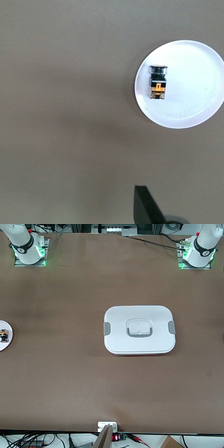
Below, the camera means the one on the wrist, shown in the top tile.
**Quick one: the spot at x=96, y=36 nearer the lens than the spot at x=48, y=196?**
Yep.

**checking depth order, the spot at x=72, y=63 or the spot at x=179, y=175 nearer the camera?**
The spot at x=72, y=63.

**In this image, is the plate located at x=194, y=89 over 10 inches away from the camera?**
Yep.

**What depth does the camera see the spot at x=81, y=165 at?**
24.2 inches.

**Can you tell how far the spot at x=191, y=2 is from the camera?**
19.8 inches.

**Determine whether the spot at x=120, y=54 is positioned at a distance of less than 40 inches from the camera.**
Yep.

